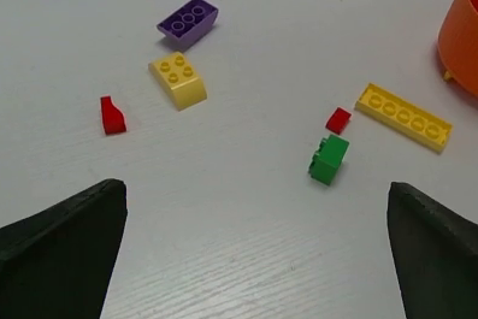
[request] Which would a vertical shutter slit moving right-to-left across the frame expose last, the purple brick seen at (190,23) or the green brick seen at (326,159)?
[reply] The purple brick.
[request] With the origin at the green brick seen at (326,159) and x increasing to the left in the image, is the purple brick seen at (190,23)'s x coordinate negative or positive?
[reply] Positive.
